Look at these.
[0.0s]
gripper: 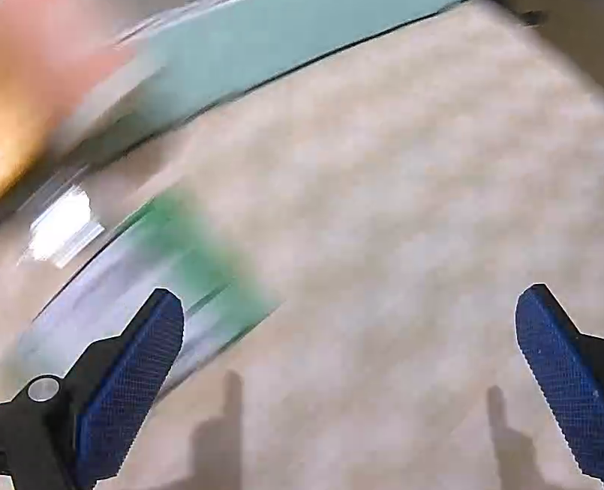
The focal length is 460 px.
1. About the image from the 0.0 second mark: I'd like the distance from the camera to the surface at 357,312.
approx. 182 mm
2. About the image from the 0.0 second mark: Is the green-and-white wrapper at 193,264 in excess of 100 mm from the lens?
yep
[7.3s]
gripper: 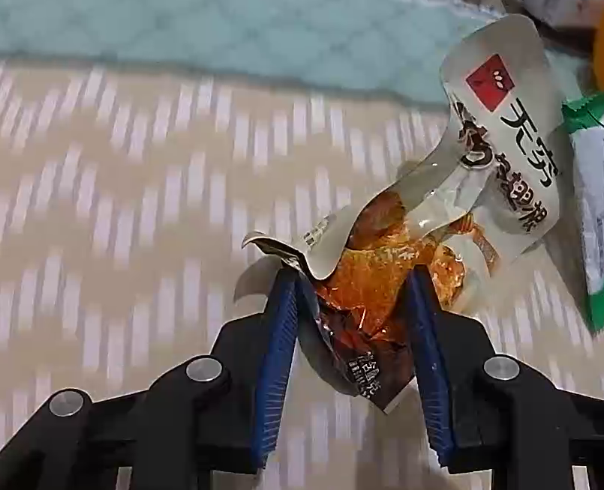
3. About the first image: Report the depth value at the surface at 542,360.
approx. 96 mm
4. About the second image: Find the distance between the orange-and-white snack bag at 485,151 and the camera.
approx. 136 mm
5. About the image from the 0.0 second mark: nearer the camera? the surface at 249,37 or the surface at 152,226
the surface at 152,226
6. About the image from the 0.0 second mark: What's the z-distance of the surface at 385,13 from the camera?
approx. 283 mm
